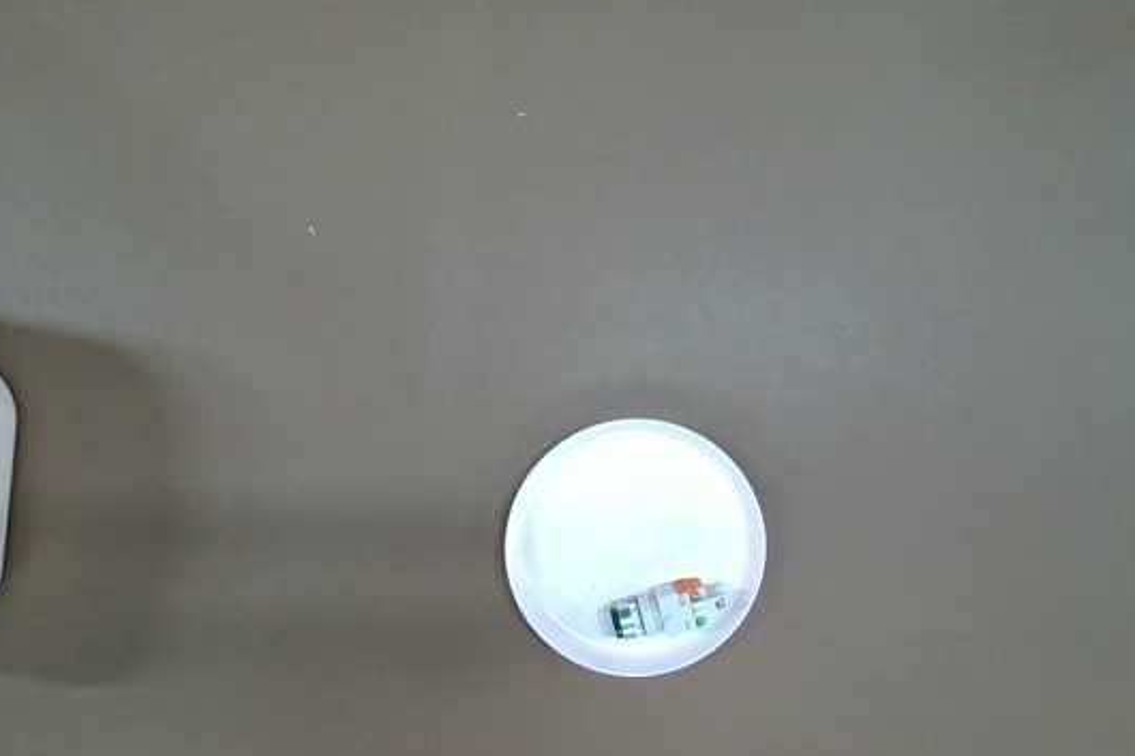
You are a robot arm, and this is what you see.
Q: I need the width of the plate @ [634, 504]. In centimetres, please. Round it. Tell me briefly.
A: roughly 18 cm
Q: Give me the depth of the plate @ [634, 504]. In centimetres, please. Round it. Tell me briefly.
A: 60 cm.
